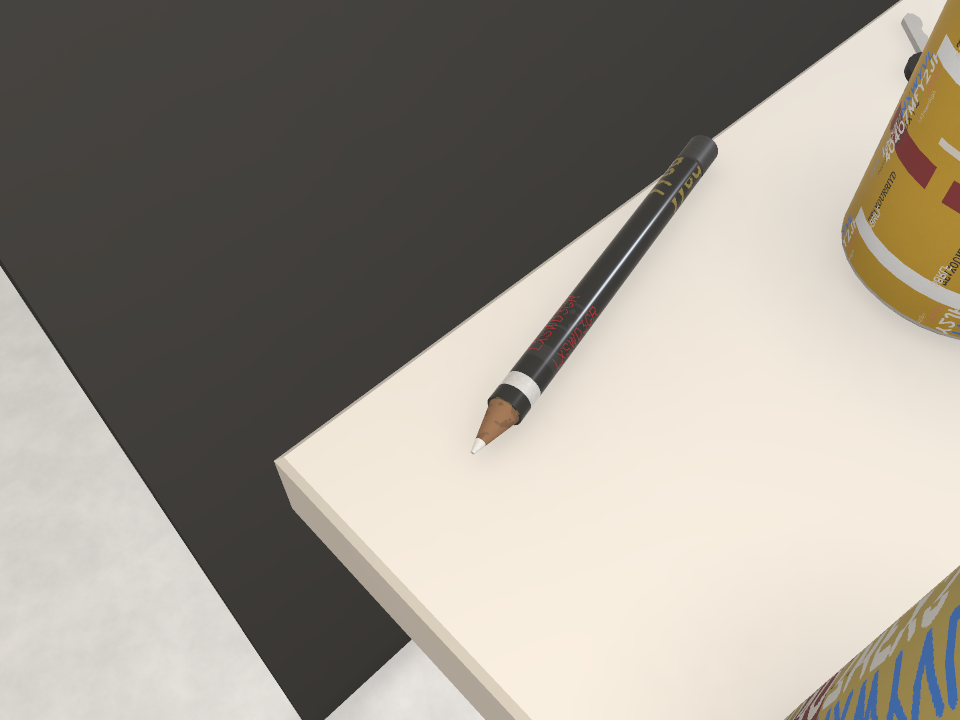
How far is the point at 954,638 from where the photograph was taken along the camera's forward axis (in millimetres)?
90

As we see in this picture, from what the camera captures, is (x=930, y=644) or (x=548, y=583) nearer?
(x=930, y=644)

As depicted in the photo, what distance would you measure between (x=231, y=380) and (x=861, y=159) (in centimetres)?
38.1

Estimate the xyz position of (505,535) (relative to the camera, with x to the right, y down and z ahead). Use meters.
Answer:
(0.006, 0.040, 0.192)

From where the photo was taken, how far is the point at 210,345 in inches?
19.19

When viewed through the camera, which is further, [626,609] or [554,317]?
[554,317]

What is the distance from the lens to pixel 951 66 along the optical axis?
186mm

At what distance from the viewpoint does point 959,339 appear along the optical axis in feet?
0.724

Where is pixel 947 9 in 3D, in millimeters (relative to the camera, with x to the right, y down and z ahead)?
(106, -79, 189)

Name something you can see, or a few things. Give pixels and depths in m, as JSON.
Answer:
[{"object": "pen", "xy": [593, 293], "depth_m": 0.223}]

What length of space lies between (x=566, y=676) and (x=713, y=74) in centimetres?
68.3

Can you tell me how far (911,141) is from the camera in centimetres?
20.3

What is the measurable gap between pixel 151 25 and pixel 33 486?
108.1 cm

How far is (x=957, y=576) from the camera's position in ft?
0.327

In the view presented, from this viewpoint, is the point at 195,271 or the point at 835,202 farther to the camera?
the point at 195,271

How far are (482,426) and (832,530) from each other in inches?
3.32

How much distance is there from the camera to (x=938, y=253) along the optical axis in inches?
8.14

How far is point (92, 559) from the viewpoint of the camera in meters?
1.167
